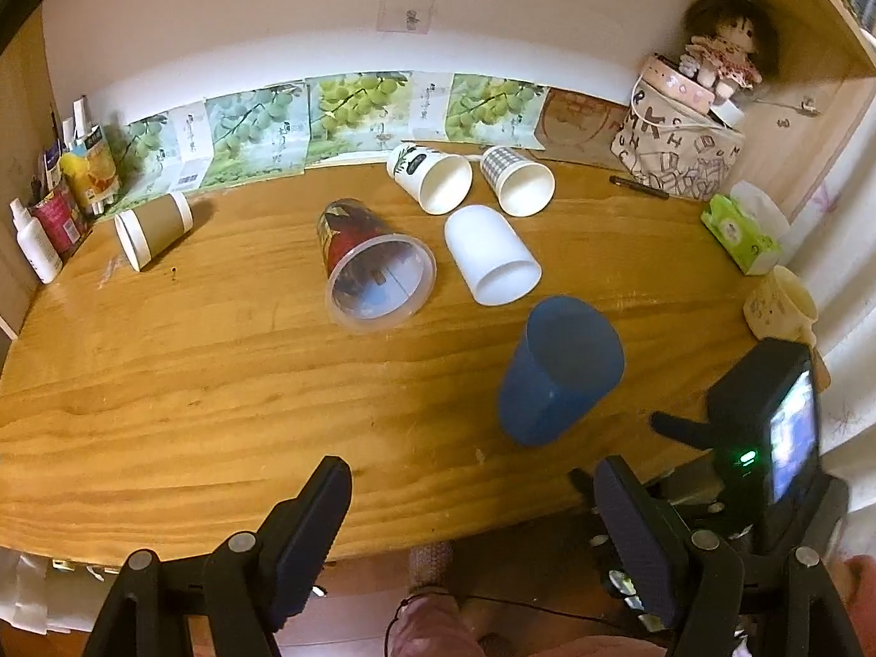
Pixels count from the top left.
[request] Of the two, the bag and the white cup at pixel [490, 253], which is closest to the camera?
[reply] Of the white cup at pixel [490, 253] and the bag, the one nearer the lens is the white cup.
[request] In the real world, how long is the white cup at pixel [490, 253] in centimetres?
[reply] Measured along its longest side, the white cup at pixel [490, 253] is about 10.2 centimetres.
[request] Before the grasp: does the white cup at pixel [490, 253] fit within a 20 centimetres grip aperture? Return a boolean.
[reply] true
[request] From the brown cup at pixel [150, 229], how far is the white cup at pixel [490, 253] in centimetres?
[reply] The vector from the brown cup at pixel [150, 229] to the white cup at pixel [490, 253] has a length of 35.5 centimetres.
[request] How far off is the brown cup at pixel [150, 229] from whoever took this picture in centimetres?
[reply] The range from the camera to the brown cup at pixel [150, 229] is 28.8 centimetres.
